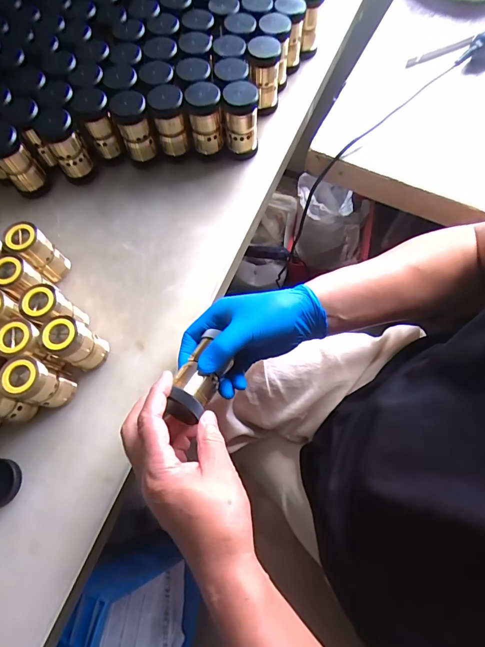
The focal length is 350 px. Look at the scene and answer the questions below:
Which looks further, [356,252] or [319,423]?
[356,252]

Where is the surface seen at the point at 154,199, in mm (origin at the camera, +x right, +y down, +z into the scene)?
(-118, -167, 478)

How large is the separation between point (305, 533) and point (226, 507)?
262 mm

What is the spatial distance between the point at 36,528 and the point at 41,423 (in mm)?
100

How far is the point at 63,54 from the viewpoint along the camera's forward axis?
0.46 meters

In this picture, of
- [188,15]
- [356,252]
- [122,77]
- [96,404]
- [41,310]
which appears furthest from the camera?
[356,252]

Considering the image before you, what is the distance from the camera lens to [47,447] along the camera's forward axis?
370mm

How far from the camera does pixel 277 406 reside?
1.486ft

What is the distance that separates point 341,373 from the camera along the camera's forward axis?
43.9 cm

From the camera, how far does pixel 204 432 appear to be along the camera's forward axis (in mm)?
304

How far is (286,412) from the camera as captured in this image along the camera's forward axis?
0.45 metres

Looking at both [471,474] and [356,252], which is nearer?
[471,474]

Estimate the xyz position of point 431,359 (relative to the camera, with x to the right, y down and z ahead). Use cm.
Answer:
(19.9, 3.8, 37.2)

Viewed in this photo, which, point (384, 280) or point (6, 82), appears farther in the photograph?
point (6, 82)

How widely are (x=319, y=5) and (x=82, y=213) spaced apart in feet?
1.31

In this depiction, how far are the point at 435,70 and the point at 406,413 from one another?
551 millimetres

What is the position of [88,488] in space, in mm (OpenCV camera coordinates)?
(-157, 168, 361)

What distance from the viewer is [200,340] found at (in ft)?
1.18

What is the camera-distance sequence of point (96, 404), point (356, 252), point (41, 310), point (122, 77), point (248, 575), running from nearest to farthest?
point (248, 575) → point (41, 310) → point (96, 404) → point (122, 77) → point (356, 252)

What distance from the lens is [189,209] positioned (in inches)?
18.55

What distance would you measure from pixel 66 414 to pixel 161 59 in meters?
0.45

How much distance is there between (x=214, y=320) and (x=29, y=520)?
0.27m

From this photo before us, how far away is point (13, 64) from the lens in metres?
0.46
